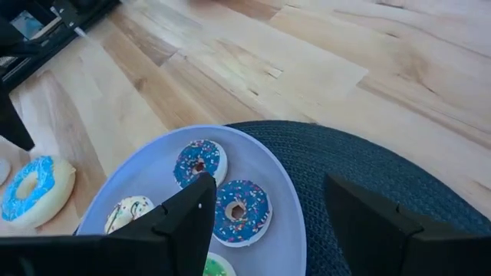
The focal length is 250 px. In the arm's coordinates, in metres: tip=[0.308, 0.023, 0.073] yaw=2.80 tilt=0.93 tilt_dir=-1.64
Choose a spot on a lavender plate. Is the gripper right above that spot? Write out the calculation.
Lavender plate: pixel (275, 257)
Where the gripper would land: (294, 213)
Offset right in the image: about -0.018 m
Offset up in the image: about -0.023 m
Image right, in the arm's axes = (cos(yaw), sin(yaw)) = (cos(2.80), sin(2.80)) = (-0.942, 0.335)
Image up, in the arm's axes = (-sin(yaw), cos(yaw)) = (-0.335, -0.942)
Move = offset right * image right + offset up * image up = -0.018 * (-0.942, 0.335) + (-0.023) * (-0.335, -0.942) = (0.025, 0.016) m
Target = tip + move = (0.308, 0.023) + (0.025, 0.016) = (0.333, 0.039) m
Distance to move = sqrt(0.025^2 + 0.016^2) = 0.030 m
Lined up (within 0.02 m)? 0.030 >= 0.02, so no
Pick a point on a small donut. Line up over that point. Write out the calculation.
Small donut: pixel (202, 157)
Where the gripper would land: (294, 213)
Offset right in the image: about -0.074 m
Offset up in the image: about 0.053 m
Image right, in the arm's axes = (cos(yaw), sin(yaw)) = (cos(2.80), sin(2.80)) = (-0.942, 0.335)
Image up, in the arm's axes = (-sin(yaw), cos(yaw)) = (-0.335, -0.942)
Move = offset right * image right + offset up * image up = -0.074 * (-0.942, 0.335) + 0.053 * (-0.335, -0.942) = (0.052, -0.075) m
Target = tip + move = (0.308, 0.023) + (0.052, -0.075) = (0.360, -0.052) m
Distance to move = sqrt(0.052^2 + (-0.075)^2) = 0.091 m
Lined up already (within 0.02 m)? 0.091 >= 0.02, so no
